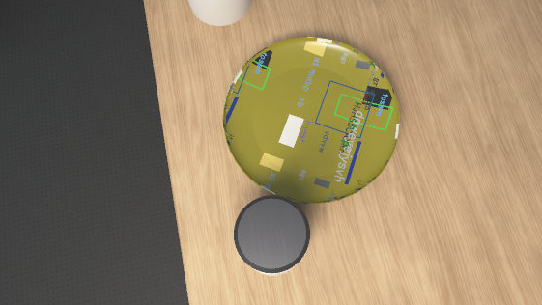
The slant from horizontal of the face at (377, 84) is 24 degrees.
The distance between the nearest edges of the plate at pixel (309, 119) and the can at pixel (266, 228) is 13 mm.
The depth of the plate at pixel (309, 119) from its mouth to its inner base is 17 mm.
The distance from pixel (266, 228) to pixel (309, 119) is 190 mm.
